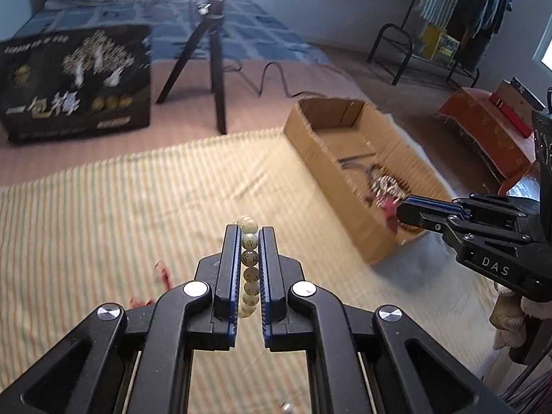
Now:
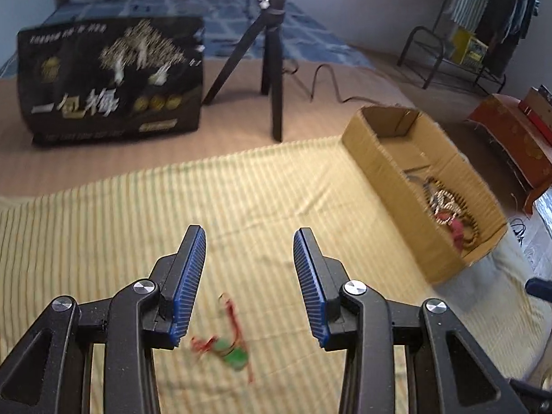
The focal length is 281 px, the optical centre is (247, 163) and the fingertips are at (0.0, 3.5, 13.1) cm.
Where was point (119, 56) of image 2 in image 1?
[79, 63]
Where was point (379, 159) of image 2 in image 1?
[313, 146]
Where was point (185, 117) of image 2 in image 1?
[137, 114]
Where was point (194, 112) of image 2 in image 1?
[144, 110]
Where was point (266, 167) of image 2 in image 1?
[207, 156]
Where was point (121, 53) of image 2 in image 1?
[81, 60]
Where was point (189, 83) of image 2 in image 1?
[138, 84]
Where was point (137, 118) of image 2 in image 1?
[95, 116]
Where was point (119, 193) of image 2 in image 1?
[79, 180]
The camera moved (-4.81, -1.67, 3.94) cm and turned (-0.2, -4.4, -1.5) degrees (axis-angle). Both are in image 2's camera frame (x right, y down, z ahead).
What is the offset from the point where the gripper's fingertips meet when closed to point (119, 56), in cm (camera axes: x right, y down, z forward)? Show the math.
Match in image 1: (79, 63)
Lens distortion: too large to triangulate
Depth ~ 28.3 cm
Right of the camera ~ -14.7 cm
Down from the camera ~ -12.4 cm
Offset = (right, down, depth) - fingertips = (-14.7, -12.4, 28.3) - (0.0, 3.5, 13.1) = (-14.7, -15.9, 15.2) cm
Is that point where the fingertips would close? no
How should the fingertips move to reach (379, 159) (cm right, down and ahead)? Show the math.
Match in image 1: (313, 146)
Lens distortion: too large to triangulate
Depth ~ 32.2 cm
Right of the camera ~ 16.5 cm
Down from the camera ~ -0.6 cm
Offset = (right, down, depth) - fingertips = (16.5, -0.6, 32.2) - (0.0, 3.5, 13.1) = (16.5, -4.1, 19.1) cm
Is that point where the fingertips would close? no
